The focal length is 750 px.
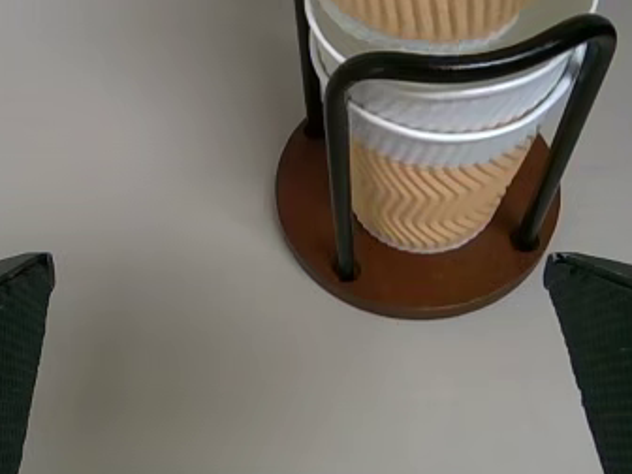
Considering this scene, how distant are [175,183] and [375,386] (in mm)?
113

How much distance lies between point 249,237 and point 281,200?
0.02 m

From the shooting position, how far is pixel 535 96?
19.4 cm

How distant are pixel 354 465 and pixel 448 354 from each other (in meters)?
0.05

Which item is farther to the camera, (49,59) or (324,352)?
(49,59)

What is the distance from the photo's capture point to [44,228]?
0.958 feet

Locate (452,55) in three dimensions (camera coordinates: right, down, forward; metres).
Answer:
(0.030, -0.041, 0.169)

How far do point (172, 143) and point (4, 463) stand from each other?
238mm

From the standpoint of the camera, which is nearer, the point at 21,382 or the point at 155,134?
the point at 21,382

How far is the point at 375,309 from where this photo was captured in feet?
0.88

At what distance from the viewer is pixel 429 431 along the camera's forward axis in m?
0.25

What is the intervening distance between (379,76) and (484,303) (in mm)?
120

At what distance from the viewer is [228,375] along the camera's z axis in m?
0.26

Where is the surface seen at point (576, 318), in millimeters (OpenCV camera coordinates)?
(34, 11, 103)

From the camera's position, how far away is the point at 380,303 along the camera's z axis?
0.26 meters

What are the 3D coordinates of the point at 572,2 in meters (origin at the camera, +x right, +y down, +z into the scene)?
(0.063, -0.058, 0.191)

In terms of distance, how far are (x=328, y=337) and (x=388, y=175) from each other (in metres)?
0.07

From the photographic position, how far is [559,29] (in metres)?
0.17

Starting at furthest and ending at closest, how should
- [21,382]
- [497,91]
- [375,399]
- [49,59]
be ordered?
[49,59] > [375,399] > [497,91] > [21,382]

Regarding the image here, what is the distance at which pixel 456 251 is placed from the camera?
271 millimetres

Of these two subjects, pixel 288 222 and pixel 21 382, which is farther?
pixel 288 222

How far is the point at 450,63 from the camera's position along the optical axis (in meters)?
0.17

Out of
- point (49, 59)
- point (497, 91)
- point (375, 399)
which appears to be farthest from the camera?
point (49, 59)
